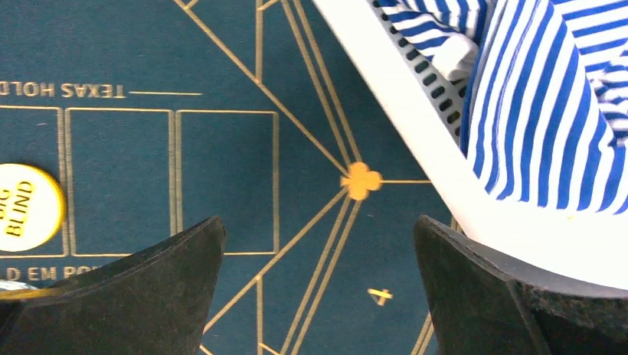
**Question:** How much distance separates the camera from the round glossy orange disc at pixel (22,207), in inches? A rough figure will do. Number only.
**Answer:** 8

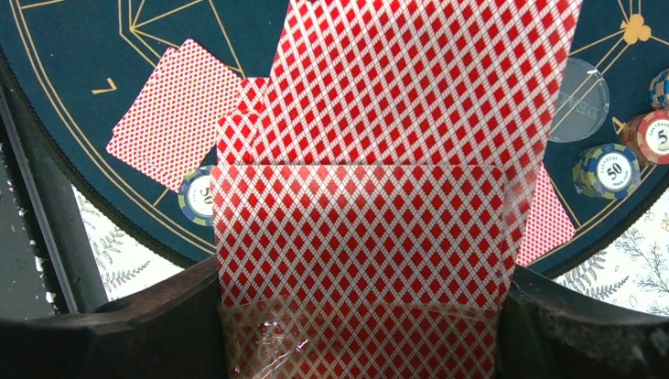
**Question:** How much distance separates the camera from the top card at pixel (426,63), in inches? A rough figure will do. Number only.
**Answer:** 3

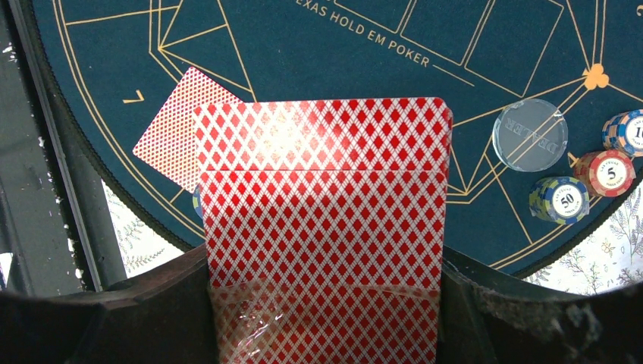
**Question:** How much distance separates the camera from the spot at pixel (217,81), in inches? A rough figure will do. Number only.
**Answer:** 11

